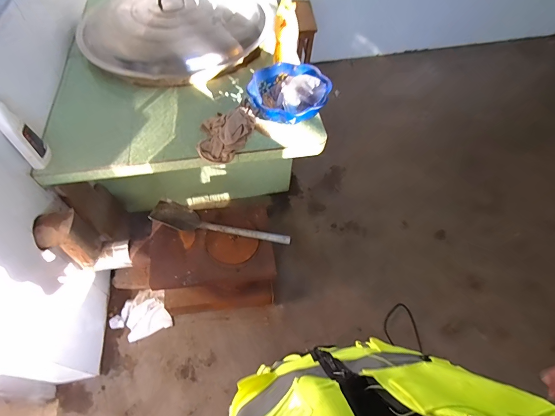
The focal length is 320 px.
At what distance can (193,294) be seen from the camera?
126.6 centimetres

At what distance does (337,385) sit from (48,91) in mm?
1257

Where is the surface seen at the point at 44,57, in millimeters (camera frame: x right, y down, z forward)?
(-798, -515, 1020)

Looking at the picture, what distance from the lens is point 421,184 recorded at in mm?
1887

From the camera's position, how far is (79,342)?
1.121 metres

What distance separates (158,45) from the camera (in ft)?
4.039

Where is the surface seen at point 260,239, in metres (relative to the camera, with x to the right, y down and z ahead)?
(-0.066, 0.112, 1.139)

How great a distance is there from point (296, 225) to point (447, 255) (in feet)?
2.409

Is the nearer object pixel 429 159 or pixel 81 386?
pixel 81 386

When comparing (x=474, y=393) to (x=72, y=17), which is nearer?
(x=474, y=393)

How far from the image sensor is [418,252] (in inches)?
64.64

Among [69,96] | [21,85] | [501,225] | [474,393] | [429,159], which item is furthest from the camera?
[429,159]

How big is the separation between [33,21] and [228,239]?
0.979m

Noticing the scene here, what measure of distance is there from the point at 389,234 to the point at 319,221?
0.353 meters

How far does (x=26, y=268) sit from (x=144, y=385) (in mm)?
654

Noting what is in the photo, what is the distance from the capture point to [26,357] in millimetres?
938

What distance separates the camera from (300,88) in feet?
3.349

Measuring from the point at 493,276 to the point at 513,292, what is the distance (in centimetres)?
9.2

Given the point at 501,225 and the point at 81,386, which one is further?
the point at 501,225

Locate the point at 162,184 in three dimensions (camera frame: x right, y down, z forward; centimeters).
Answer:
(-56.2, -11.3, 150.7)

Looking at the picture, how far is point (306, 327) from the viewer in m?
1.357

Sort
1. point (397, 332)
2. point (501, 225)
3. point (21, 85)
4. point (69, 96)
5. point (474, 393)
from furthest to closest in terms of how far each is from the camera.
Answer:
point (501, 225), point (397, 332), point (69, 96), point (21, 85), point (474, 393)

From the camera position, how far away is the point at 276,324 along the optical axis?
1.333m
